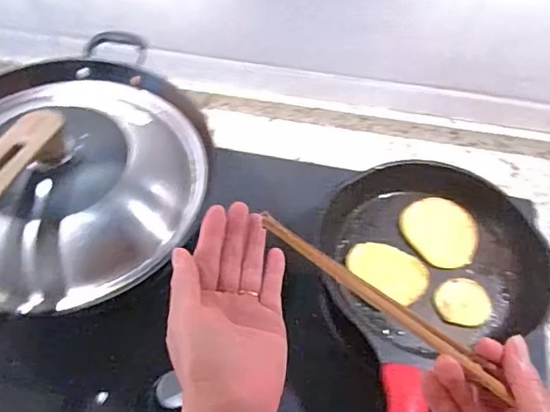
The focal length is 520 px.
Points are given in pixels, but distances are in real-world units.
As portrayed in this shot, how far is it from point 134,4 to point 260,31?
7.37 inches

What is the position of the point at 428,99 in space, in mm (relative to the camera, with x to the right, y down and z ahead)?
(225, -156, 772)

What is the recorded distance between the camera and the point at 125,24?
30.42 inches

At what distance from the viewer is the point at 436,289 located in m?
0.586

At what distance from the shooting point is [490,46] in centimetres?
69.0

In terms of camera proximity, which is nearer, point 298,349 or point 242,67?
point 298,349

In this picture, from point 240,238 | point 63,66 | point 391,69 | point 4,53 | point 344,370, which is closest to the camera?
point 240,238

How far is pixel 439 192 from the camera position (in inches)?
25.58

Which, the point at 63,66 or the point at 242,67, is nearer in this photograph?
the point at 63,66

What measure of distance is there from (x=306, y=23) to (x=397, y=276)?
0.368 meters

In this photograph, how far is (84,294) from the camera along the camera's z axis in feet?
1.758

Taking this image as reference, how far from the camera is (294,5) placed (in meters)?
0.699

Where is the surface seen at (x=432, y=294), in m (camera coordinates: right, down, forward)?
(0.175, 0.098, 0.584)

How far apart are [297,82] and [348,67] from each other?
0.082 m

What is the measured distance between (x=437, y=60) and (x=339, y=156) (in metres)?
0.191

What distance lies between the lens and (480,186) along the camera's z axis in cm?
62.3

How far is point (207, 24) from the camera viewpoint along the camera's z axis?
0.753 metres

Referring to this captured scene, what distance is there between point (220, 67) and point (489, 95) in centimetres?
39.5

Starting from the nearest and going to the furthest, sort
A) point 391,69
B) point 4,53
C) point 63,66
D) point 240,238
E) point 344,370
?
1. point 240,238
2. point 344,370
3. point 63,66
4. point 391,69
5. point 4,53

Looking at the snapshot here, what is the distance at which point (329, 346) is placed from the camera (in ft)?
2.026

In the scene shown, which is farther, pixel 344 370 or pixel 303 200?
pixel 303 200

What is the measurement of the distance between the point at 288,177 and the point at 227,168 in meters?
0.094

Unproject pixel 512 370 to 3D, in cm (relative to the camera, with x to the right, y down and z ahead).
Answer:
(15.2, 10.5, 33.9)
